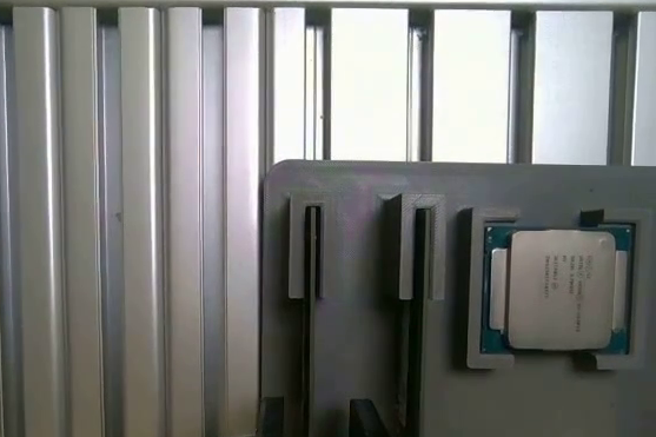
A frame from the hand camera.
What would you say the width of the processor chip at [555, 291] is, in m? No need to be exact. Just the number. 0.04
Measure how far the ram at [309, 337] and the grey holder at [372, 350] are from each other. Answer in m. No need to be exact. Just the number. 0.03
